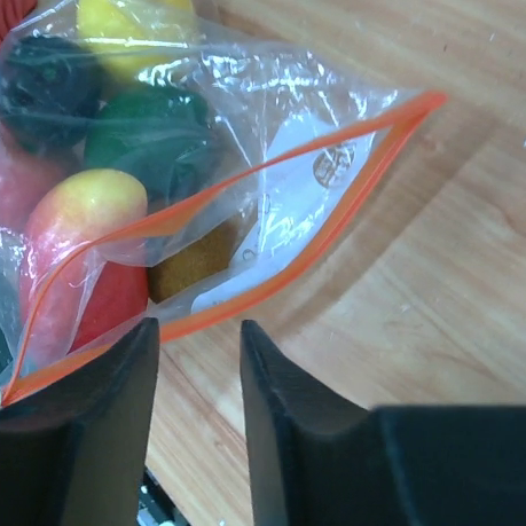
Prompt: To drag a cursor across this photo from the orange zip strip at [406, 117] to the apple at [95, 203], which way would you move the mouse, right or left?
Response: left

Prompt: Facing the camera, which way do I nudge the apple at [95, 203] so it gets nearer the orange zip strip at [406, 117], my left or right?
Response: left

